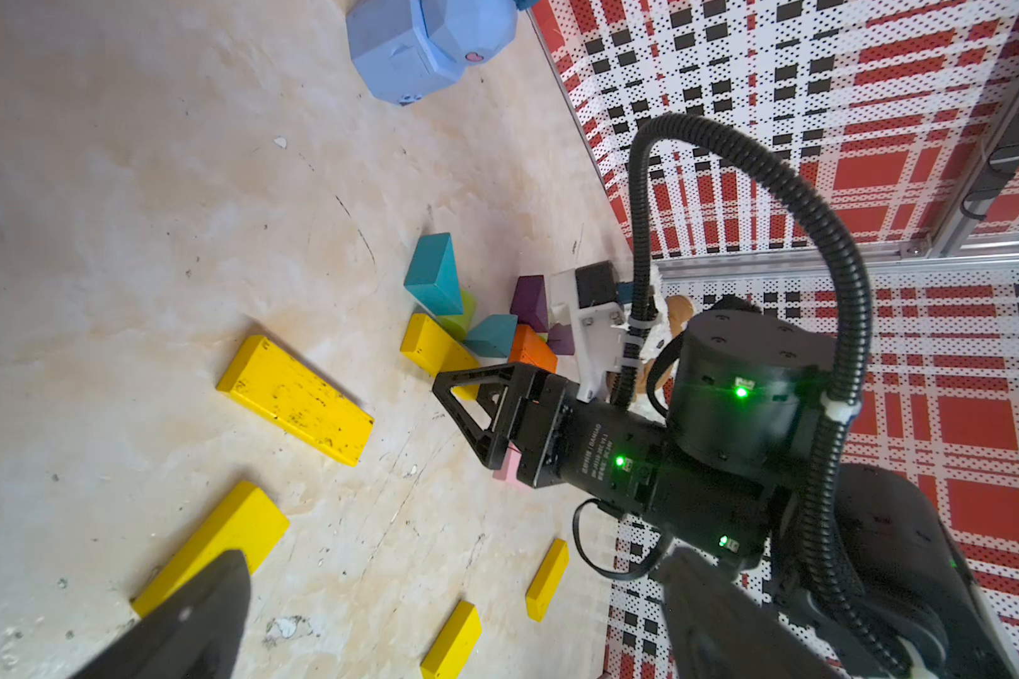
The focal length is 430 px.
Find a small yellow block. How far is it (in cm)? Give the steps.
Position in the image: (542, 589)
Edges: (530, 616), (563, 541)
Size in the image = √((563 − 530)² + (616 − 541)²) = 82 px
Real size ≈ 9.2 cm
Depth = focal length × real size ÷ size in the image = 430 × 9.2 ÷ 82 = 48.2 cm
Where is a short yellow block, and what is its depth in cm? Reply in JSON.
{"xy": [429, 345], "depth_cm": 31.3}
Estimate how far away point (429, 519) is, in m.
0.337
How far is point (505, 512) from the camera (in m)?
0.438
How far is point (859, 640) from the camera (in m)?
0.173
